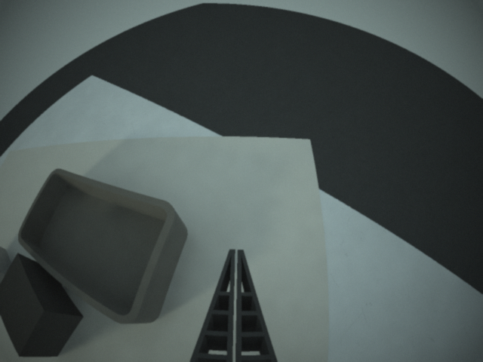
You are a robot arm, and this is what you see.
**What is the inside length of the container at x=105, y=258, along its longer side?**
0.156 meters

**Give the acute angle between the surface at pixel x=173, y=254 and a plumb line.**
0 deg

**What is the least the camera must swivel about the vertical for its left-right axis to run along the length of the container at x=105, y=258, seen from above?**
15 deg

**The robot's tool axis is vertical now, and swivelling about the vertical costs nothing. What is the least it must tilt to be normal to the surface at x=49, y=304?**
90 deg

